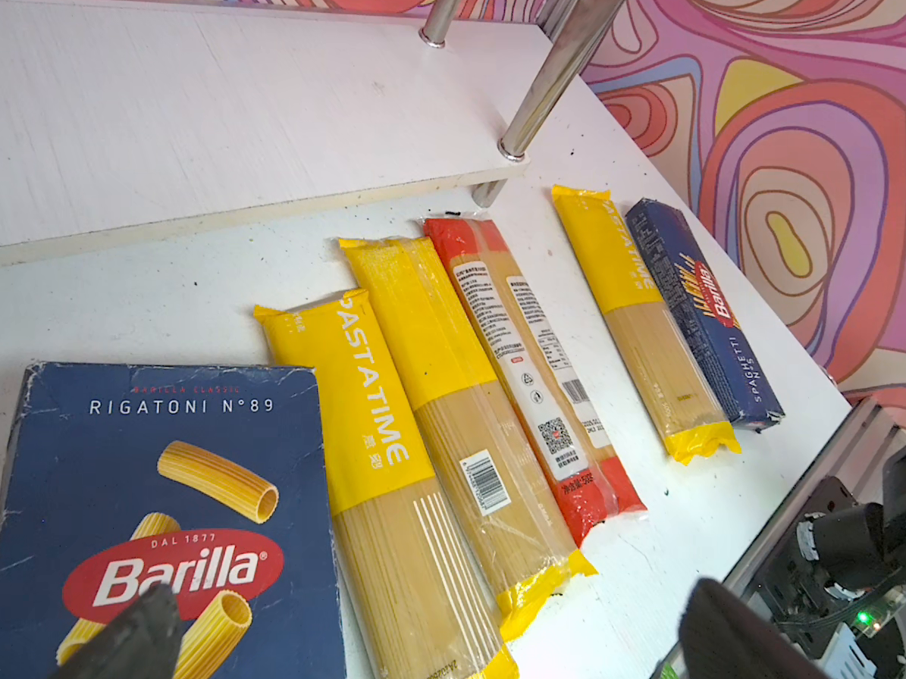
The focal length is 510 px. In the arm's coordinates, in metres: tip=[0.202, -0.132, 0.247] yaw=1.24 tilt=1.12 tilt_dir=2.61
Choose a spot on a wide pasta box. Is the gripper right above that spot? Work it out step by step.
Wide pasta box: at (167, 477)
Where the gripper would land: (272, 675)
Gap right in the image ≈ -0.063 m
Gap up in the image ≈ 0.075 m
Image right, in the arm's axes = (cos(yaw), sin(yaw)) = (cos(1.24), sin(1.24)) = (0.325, 0.946)
Image up, in the arm's axes = (-sin(yaw), cos(yaw)) = (-0.946, 0.325)
Move = gap right × image right + gap up × image up = -0.063 × (0.325, 0.946) + 0.075 × (-0.946, 0.325) = (-0.091, -0.035) m
New position = tip + move = (0.202, -0.132) + (-0.091, -0.035) = (0.111, -0.167) m
Length of the move = √((-0.091)² + (-0.035)²) = 0.097 m
Lined up (within 0.02 m)? 0.097 ≥ 0.02, so no
